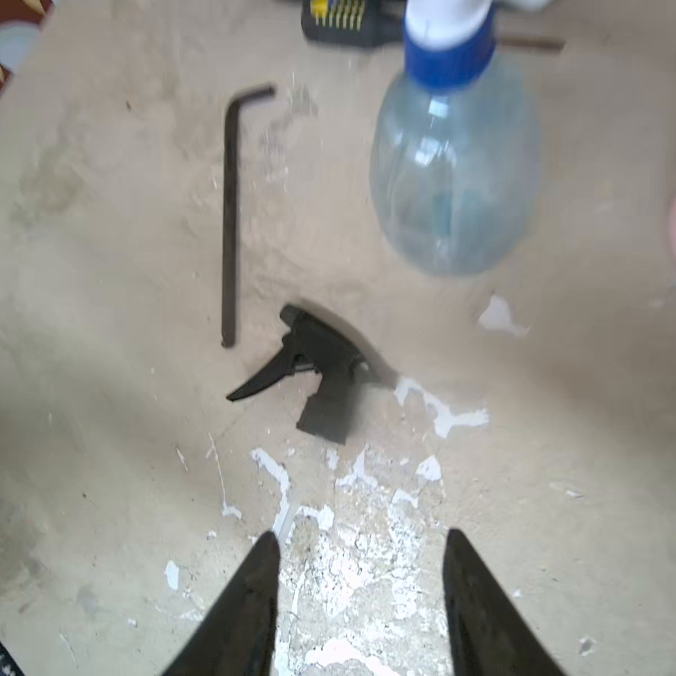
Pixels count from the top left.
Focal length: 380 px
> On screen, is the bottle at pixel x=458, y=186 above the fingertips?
Yes.
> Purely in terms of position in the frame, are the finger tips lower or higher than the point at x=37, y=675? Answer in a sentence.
In the frame, the finger tips appear higher than the point at x=37, y=675.
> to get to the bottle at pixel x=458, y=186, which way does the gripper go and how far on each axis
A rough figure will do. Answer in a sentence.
The move is 4 centimeters to the right, 7 centimeters up and 12 centimeters forward.
